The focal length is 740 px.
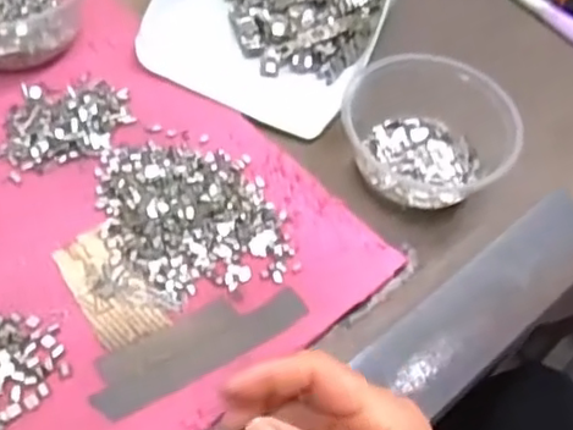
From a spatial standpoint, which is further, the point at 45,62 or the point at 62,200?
the point at 45,62

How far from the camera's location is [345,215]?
45.7 centimetres

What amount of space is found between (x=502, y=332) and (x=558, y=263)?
0.205ft

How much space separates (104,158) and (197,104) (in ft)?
0.252

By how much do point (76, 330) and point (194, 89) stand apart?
189 mm

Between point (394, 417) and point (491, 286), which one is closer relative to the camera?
point (394, 417)

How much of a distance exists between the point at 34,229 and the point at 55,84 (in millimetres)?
116

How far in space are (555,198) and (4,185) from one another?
1.135 feet

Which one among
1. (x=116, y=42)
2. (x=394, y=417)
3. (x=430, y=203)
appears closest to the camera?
(x=394, y=417)

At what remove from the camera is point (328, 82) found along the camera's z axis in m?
0.521

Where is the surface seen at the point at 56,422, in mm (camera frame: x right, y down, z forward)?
(-115, 104, 372)

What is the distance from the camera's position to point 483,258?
0.463 meters

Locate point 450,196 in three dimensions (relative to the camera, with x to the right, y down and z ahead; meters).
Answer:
(0.100, -0.012, 0.465)

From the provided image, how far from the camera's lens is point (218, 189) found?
44.5 centimetres

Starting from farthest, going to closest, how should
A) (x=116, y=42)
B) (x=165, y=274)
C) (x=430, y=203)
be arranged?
(x=116, y=42) → (x=430, y=203) → (x=165, y=274)

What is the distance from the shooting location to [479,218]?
1.576ft

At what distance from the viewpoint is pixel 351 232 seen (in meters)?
0.450

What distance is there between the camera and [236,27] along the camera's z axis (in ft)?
1.742

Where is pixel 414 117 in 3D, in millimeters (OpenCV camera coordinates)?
(86, -66, 506)

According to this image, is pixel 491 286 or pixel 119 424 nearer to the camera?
pixel 119 424

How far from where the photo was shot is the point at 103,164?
45.6 centimetres

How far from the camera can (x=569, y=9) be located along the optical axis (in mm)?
578
